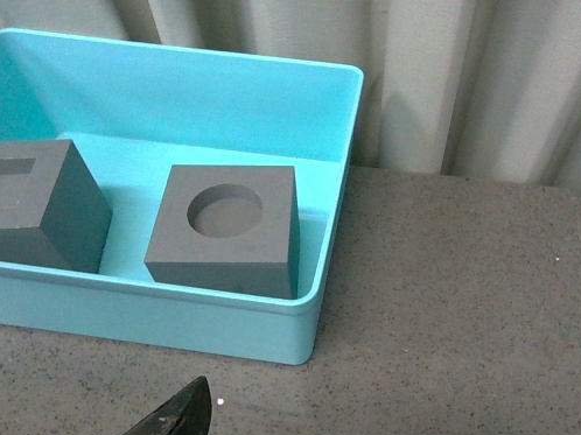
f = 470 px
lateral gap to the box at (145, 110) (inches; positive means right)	-8
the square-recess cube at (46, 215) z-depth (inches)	12
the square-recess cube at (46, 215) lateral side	left
